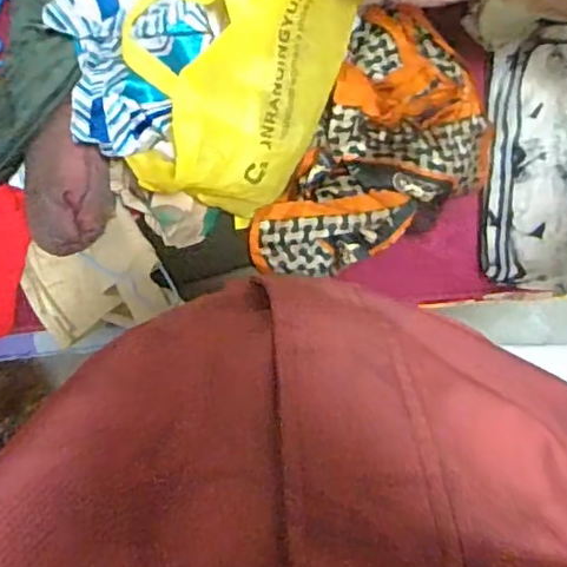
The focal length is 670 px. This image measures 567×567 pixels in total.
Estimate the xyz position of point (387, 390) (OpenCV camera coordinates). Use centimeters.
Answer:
(3.9, 4.1, 25.7)

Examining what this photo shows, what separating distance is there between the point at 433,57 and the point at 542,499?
0.725 m

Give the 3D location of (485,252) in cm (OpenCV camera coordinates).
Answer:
(27.1, -4.2, 91.9)

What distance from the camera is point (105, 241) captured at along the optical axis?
838 mm

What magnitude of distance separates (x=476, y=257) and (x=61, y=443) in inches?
31.03

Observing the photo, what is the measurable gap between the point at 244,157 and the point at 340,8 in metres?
0.208

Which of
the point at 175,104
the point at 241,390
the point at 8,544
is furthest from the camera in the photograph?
the point at 175,104

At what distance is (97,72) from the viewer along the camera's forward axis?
28.11 inches

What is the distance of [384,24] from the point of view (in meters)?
0.859

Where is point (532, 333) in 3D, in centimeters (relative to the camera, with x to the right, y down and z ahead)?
(51.5, 10.3, 142.5)

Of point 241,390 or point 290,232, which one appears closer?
point 241,390

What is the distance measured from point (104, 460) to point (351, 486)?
0.082m

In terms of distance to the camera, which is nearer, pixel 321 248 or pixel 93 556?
pixel 93 556

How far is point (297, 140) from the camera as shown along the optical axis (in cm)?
76.0

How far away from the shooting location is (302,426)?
9.49 inches

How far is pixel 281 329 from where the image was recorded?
27.7 centimetres

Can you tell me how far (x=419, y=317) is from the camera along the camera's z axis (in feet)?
1.092

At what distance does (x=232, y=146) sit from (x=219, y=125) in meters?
0.027

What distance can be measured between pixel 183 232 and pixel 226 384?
601 mm

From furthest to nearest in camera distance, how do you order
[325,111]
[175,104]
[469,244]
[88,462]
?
[469,244] → [325,111] → [175,104] → [88,462]

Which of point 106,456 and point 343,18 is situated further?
point 343,18

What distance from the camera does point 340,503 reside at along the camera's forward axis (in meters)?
0.222

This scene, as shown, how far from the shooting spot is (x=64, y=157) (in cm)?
78.3
